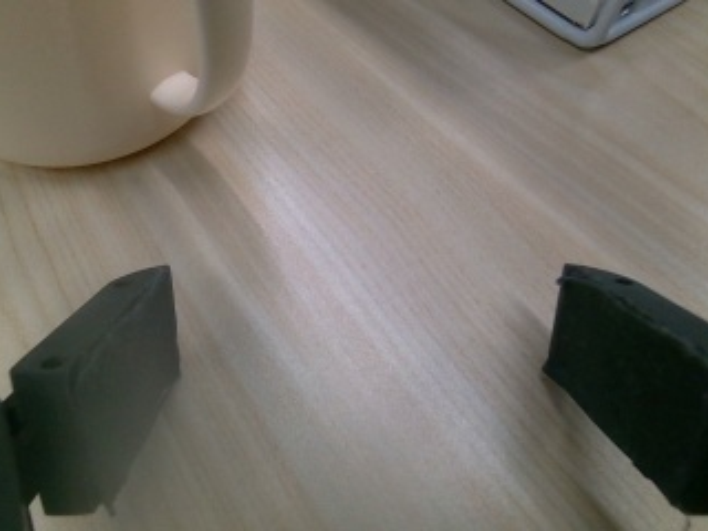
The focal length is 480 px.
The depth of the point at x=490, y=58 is 15 cm.
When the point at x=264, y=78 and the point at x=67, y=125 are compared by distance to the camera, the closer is the point at x=67, y=125.
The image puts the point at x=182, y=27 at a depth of 10 cm.
